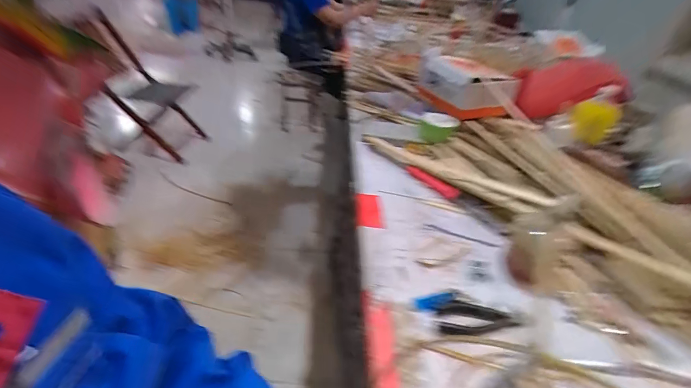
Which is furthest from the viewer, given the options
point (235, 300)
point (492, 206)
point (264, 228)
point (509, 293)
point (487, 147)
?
point (264, 228)

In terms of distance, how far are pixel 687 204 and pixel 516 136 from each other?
16.94 inches

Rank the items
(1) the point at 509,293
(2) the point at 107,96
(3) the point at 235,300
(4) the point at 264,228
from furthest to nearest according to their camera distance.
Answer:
1. (2) the point at 107,96
2. (4) the point at 264,228
3. (3) the point at 235,300
4. (1) the point at 509,293

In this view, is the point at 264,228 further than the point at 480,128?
Yes

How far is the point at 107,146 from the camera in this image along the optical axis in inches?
76.43

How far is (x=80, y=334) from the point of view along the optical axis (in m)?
0.212

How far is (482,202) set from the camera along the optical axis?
771 mm

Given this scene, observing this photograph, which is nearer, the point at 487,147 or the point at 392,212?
the point at 392,212

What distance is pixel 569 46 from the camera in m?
1.592

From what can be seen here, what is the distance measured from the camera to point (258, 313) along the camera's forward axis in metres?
1.312

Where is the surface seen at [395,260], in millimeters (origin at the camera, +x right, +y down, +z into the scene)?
(89, 119, 613)

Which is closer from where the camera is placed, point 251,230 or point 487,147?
point 487,147

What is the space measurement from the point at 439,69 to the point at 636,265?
70.7 cm

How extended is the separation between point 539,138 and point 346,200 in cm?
64.0

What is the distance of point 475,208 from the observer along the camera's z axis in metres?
0.762

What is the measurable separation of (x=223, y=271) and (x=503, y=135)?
3.922 ft

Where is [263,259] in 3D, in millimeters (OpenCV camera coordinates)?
(-376, 301, 1573)

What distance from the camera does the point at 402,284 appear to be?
22.38 inches

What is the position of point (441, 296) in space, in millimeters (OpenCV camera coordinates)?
(156, 166, 554)

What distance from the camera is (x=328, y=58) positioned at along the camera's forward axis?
1.759 m

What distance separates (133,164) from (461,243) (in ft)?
6.190

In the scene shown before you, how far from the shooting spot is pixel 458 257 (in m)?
0.639

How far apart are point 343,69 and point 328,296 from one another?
103.8 centimetres
